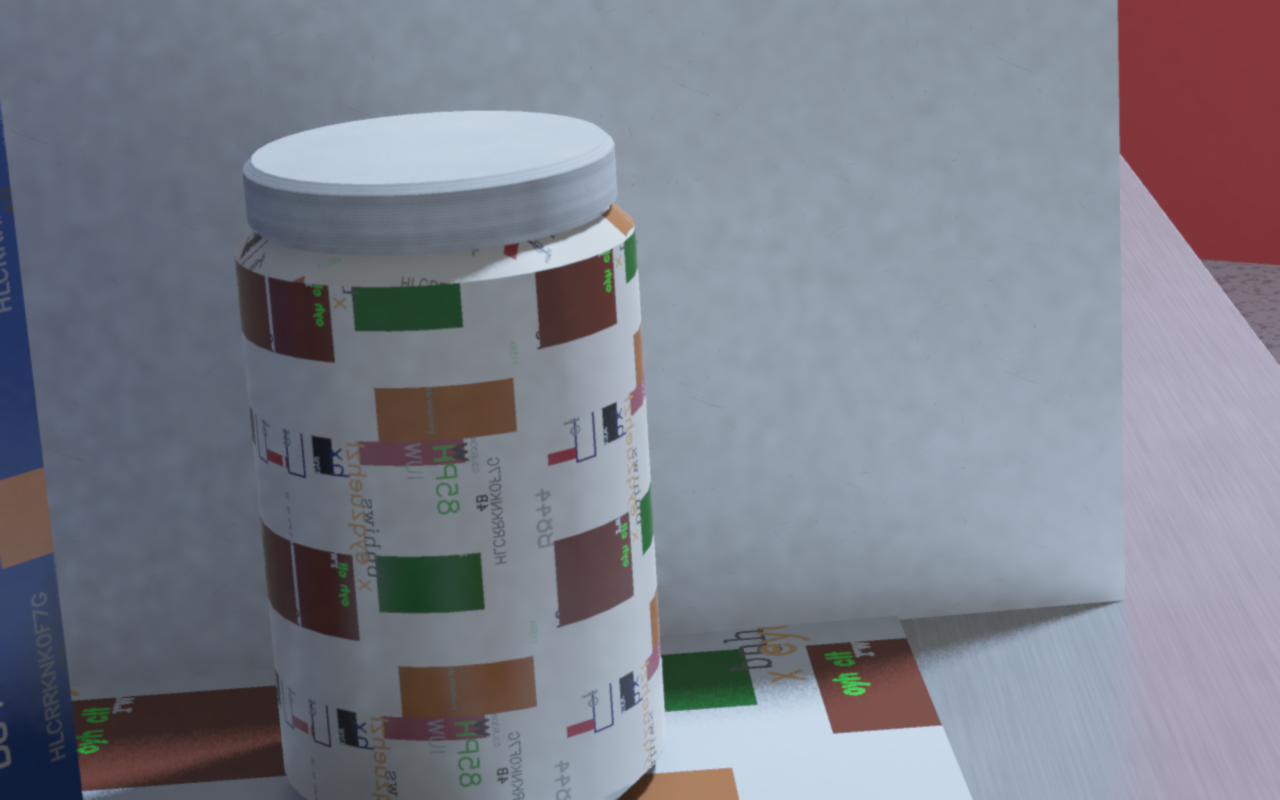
the jar near (452, 459) z-depth: 612mm.
the spot at (822, 418) z-depth: 742mm.
the spot at (722, 51) z-depth: 715mm.
the spot at (715, 396) z-depth: 738mm.
the spot at (258, 604) z-depth: 742mm.
the spot at (553, 190) z-depth: 611mm.
